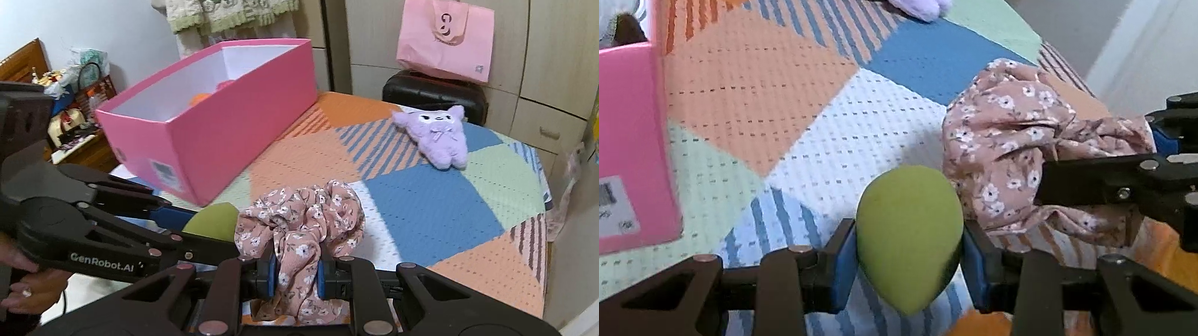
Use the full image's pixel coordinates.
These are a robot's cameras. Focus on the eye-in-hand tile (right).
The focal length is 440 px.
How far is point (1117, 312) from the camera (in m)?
0.070
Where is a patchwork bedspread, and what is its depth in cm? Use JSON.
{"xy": [808, 70], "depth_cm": 29.3}
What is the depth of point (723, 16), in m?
0.313
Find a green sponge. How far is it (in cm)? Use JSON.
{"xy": [907, 235], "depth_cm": 13.4}
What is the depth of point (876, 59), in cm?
32.5
